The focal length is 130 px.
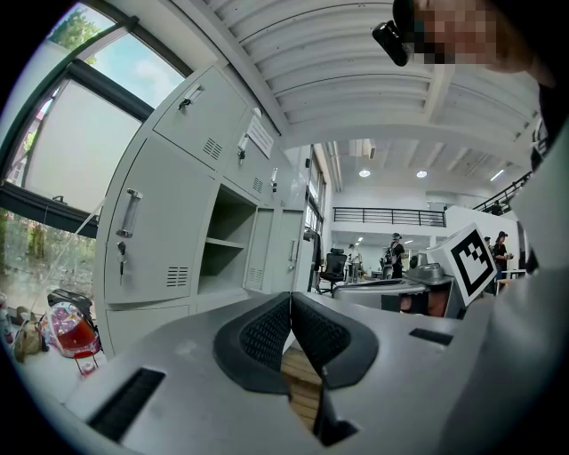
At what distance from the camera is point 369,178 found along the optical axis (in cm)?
539.6

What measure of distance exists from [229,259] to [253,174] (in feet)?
1.557

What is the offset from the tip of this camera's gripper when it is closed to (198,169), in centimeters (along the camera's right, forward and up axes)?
(-29.6, 26.5, 24.4)

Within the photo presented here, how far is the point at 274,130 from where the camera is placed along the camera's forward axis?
1546 mm

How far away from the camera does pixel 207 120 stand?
0.369m

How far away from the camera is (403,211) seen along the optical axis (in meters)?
4.966

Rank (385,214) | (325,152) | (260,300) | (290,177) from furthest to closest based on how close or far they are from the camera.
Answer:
(385,214), (325,152), (290,177), (260,300)

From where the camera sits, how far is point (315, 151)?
4.506 metres

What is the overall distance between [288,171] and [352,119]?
46.88 inches

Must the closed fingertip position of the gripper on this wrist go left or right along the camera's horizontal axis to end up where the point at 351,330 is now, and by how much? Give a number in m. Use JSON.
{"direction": "right", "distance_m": 0.023}

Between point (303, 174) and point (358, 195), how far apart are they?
14.572ft

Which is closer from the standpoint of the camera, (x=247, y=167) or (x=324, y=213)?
(x=247, y=167)

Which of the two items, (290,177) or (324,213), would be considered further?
(324,213)

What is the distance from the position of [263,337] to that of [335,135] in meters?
1.960

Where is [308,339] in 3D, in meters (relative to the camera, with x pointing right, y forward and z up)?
(0.015, 0.076, -0.077)

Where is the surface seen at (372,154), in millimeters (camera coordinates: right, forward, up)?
(3144, 4124, 2711)

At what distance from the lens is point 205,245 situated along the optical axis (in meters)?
0.823

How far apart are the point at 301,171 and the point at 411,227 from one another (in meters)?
5.765

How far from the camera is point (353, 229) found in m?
5.599

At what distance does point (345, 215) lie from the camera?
583.2 centimetres

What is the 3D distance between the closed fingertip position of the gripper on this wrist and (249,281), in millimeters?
579

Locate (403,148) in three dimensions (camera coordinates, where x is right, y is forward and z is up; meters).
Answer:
(4.090, 3.444, 2.772)

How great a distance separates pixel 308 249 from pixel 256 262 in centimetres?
73.9

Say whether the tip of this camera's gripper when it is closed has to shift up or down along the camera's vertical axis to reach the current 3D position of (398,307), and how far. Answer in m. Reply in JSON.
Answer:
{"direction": "down", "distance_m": 0.026}

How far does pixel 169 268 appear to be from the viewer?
305 mm

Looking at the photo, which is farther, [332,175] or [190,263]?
[332,175]

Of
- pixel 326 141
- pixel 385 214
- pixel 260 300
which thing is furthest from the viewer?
pixel 385 214
